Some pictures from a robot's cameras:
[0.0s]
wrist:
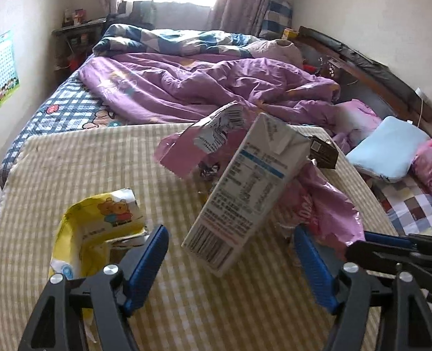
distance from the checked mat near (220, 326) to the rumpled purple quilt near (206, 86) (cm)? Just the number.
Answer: 89.4
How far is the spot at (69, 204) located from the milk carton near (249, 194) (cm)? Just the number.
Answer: 18.0
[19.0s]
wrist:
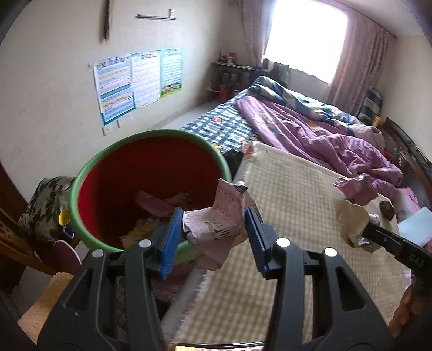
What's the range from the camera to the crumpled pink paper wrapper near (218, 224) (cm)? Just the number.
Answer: 11.3
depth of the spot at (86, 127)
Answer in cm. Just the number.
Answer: 102.6
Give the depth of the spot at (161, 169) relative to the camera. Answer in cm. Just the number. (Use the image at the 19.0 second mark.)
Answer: 32.5
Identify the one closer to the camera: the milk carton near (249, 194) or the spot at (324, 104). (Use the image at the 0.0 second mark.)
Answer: milk carton near (249, 194)
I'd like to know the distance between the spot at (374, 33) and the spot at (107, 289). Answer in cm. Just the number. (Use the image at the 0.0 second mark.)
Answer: 194.9
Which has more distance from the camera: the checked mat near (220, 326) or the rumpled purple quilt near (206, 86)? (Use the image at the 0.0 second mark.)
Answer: rumpled purple quilt
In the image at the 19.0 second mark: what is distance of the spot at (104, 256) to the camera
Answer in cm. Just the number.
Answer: 6.0
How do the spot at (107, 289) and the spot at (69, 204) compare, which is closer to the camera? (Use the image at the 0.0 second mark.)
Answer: spot at (107, 289)
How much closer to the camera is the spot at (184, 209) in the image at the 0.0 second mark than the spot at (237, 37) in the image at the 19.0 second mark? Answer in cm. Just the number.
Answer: 197.3
